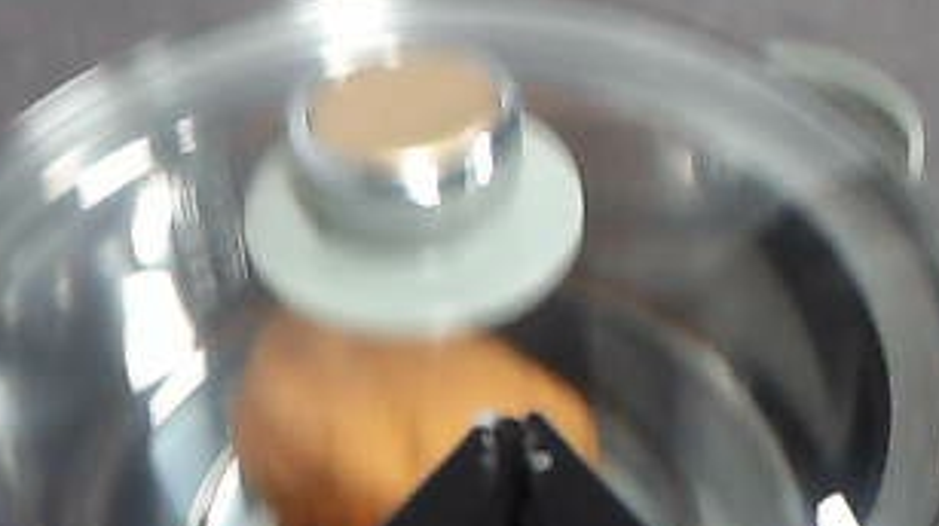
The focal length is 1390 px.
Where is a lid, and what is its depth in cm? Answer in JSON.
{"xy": [414, 334], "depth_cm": 27.1}
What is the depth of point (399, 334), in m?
0.272
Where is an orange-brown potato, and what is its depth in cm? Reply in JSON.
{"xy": [383, 420], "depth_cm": 33.2}
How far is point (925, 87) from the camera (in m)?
0.576
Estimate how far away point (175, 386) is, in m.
0.366
